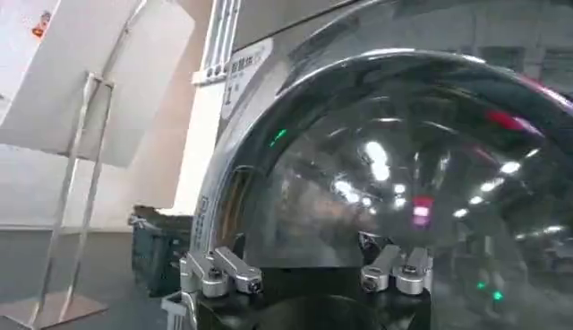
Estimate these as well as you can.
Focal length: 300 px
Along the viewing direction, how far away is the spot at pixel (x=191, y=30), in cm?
159.8 cm
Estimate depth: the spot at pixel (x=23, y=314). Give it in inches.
46.3 in
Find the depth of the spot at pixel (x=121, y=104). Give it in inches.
56.2 in
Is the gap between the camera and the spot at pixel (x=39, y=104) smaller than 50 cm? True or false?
false
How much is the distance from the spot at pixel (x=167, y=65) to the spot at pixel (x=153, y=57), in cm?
8.8 cm
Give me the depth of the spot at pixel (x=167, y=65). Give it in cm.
155.7 cm
